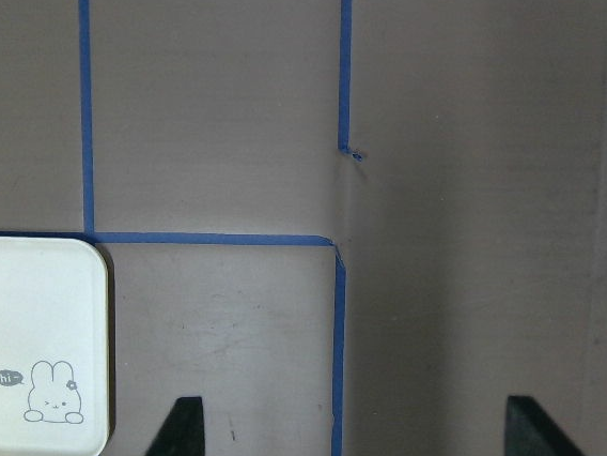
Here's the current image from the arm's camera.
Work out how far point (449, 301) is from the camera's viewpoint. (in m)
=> Roughly 0.469 metres.
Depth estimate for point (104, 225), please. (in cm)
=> Roughly 48.0 centimetres.
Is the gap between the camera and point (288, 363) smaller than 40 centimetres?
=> No.
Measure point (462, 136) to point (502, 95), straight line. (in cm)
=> Roughly 5.2 centimetres.
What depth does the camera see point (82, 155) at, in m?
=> Roughly 0.475 metres.
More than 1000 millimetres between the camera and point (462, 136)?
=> No.
